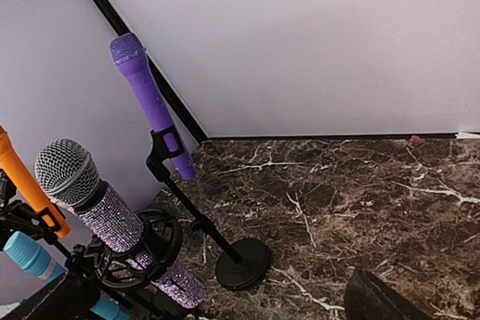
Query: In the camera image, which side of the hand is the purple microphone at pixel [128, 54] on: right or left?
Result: left
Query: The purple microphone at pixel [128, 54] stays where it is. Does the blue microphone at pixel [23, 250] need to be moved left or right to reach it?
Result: right
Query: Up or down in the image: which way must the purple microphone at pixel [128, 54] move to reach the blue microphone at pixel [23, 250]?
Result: down
